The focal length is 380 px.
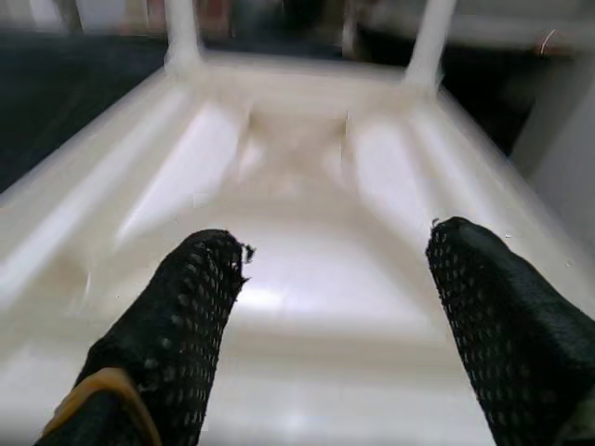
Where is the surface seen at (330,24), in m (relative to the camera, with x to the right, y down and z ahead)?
(0.080, -0.466, 0.902)

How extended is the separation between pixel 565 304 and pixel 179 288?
0.07 m

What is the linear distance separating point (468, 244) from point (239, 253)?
54 millimetres

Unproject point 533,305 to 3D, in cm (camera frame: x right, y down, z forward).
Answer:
(3.8, 1.4, 6.1)

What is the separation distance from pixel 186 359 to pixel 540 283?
0.208 feet

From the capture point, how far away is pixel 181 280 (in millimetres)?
70

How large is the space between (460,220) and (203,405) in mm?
69

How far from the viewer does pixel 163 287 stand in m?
0.07

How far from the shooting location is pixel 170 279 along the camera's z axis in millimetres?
70

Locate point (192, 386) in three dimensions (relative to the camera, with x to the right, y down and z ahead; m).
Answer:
(-0.019, 0.030, 0.068)

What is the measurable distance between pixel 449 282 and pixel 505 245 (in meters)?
0.01

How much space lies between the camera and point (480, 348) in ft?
0.23

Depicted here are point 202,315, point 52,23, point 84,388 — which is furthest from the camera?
point 52,23

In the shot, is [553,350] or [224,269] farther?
[224,269]

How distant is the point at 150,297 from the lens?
6.5 cm

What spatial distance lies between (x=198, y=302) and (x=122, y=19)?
1.05 meters

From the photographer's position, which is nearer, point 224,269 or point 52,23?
point 224,269

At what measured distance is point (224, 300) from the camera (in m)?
0.09

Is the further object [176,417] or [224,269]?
[224,269]

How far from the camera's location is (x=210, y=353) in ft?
0.25

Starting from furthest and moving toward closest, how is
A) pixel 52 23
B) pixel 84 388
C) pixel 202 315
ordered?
pixel 52 23, pixel 202 315, pixel 84 388

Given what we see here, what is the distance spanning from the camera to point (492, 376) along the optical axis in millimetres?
68

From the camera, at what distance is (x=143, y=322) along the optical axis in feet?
0.20
